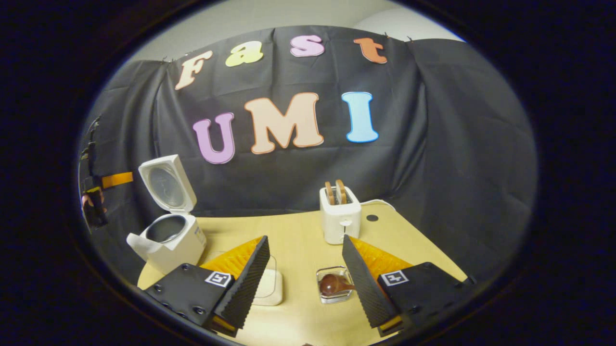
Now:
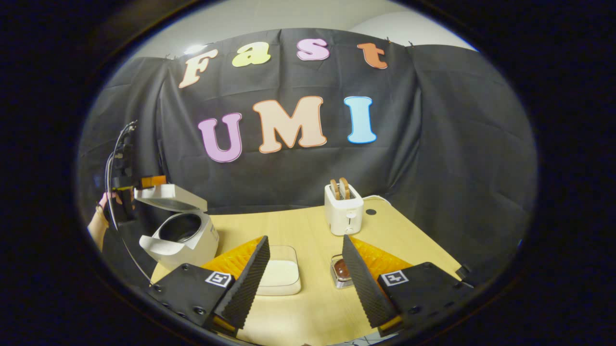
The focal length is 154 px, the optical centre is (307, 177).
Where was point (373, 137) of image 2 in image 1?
[375, 135]
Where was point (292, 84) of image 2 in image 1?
[286, 81]
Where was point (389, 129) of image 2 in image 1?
[392, 127]
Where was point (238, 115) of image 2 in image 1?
[231, 115]
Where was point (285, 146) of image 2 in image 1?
[279, 146]
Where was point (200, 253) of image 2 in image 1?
[183, 256]
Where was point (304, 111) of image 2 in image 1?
[299, 109]
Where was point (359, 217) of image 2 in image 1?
[356, 224]
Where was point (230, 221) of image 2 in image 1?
[220, 224]
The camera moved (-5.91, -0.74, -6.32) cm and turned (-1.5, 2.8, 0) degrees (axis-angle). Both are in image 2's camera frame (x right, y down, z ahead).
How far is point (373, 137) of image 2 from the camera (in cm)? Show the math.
Same point in image 1: (375, 135)
Lens distortion: too large to triangulate
Depth ≈ 80.1 cm
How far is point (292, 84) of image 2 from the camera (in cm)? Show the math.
Same point in image 1: (286, 81)
Lens distortion: too large to triangulate
Depth ≈ 68.1 cm
